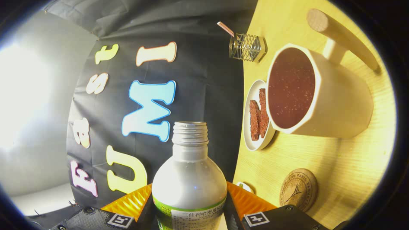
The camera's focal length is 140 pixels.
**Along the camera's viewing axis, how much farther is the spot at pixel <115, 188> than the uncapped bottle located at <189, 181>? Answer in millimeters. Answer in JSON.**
{"estimate_mm": 510}

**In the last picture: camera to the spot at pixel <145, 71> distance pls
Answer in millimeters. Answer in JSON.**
{"estimate_mm": 735}

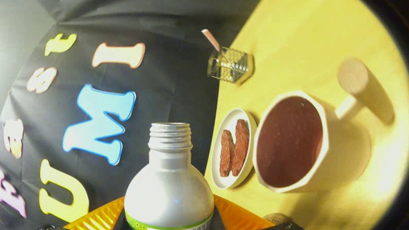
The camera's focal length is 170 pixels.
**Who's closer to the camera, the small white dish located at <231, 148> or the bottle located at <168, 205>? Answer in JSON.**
{"estimate": "bottle"}

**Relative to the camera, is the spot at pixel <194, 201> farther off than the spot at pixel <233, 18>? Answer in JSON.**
{"estimate": false}

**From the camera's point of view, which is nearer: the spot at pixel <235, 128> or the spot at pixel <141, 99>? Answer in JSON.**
{"estimate": "spot at pixel <235, 128>"}

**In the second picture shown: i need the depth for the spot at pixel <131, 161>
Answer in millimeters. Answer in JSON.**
{"estimate_mm": 556}

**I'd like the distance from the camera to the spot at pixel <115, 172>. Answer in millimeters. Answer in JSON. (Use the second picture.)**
{"estimate_mm": 528}

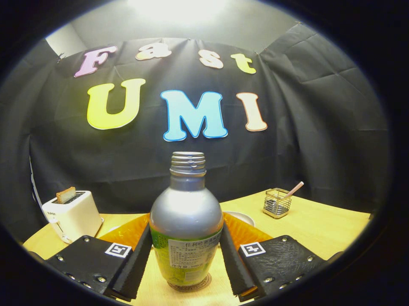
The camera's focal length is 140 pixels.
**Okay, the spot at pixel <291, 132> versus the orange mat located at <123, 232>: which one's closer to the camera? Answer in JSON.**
{"estimate": "orange mat located at <123, 232>"}

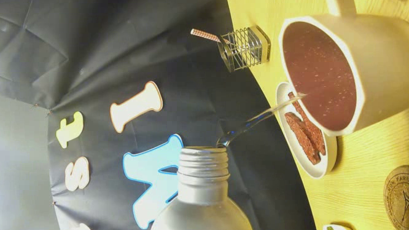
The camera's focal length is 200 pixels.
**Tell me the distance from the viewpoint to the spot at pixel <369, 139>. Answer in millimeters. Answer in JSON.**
{"estimate_mm": 167}

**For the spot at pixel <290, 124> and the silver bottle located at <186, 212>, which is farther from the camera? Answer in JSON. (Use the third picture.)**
{"estimate": "spot at pixel <290, 124>"}

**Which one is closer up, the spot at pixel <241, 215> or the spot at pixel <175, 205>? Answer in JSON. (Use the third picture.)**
{"estimate": "spot at pixel <175, 205>"}

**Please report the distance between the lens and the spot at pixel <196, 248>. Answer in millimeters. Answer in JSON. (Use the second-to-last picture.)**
{"estimate_mm": 82}

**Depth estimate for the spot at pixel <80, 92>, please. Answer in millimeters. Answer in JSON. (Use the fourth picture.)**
{"estimate_mm": 1027}

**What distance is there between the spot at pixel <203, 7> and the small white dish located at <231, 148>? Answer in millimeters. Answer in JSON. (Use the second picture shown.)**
{"estimate_mm": 757}

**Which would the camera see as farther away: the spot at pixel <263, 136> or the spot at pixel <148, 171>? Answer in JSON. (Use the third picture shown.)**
{"estimate": "spot at pixel <263, 136>"}

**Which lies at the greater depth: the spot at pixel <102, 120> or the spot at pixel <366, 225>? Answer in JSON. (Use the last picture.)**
{"estimate": "spot at pixel <102, 120>"}

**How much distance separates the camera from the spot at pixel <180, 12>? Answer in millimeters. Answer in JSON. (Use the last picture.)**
{"estimate_mm": 771}

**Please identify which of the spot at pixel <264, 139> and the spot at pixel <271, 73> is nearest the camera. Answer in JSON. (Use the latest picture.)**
{"estimate": "spot at pixel <271, 73>"}

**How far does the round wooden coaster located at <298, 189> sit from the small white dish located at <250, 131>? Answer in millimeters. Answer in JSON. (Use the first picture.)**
{"estimate_mm": 239}

